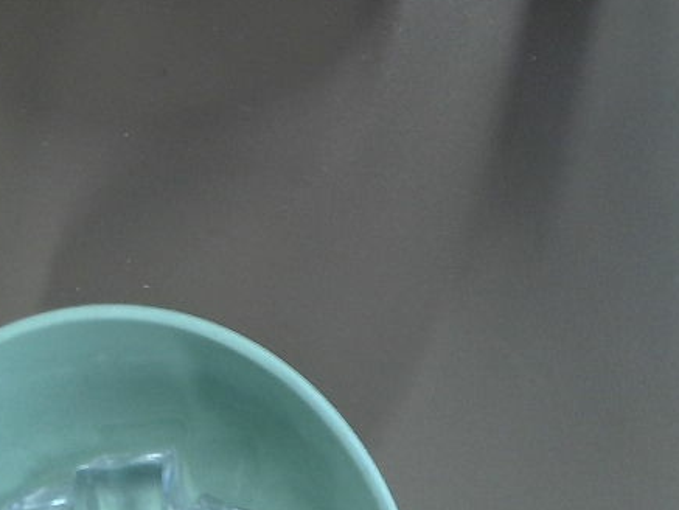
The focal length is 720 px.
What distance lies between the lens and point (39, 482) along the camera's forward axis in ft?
0.628

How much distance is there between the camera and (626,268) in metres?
0.250

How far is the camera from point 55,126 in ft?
0.835

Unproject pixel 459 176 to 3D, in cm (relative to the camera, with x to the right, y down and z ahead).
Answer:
(4.2, -2.8, 25.1)

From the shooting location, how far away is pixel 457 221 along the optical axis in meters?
0.252

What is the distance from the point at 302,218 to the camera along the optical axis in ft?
0.830

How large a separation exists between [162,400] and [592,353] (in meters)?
0.147

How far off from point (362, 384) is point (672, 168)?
13.2cm

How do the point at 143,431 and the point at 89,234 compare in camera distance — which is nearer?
the point at 143,431

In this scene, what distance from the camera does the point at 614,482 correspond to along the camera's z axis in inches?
9.90

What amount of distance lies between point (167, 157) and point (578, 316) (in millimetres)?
155

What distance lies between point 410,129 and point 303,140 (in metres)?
0.038

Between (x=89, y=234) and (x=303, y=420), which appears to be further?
(x=89, y=234)

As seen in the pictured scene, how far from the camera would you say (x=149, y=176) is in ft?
0.834

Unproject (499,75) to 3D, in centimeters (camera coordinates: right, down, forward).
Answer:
(5.6, -6.3, 25.0)

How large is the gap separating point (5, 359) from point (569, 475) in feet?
0.606

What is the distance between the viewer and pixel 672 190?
0.249 m

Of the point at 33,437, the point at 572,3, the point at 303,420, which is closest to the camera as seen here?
the point at 33,437

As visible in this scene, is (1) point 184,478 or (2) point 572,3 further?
(2) point 572,3

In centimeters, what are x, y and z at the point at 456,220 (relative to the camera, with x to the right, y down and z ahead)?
(4.1, -1.2, 25.2)

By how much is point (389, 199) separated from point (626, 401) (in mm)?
109

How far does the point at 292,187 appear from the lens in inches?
9.96

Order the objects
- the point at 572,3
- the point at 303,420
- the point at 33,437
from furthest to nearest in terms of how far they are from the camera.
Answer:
the point at 572,3, the point at 303,420, the point at 33,437
